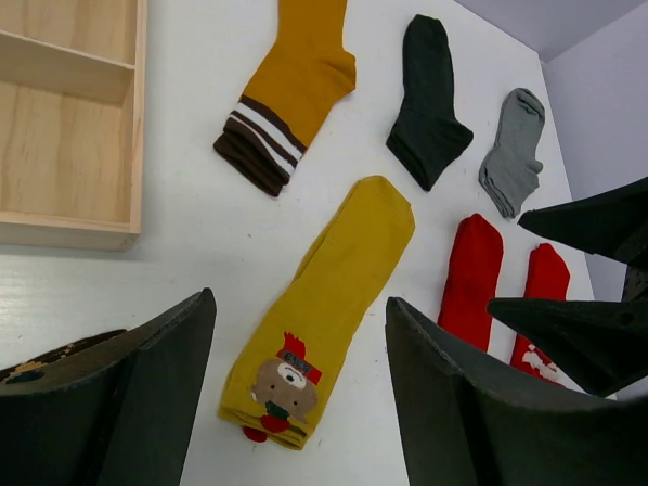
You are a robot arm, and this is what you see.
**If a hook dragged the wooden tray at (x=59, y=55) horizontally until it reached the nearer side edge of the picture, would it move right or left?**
left

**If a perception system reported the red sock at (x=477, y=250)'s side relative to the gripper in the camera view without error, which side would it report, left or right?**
right

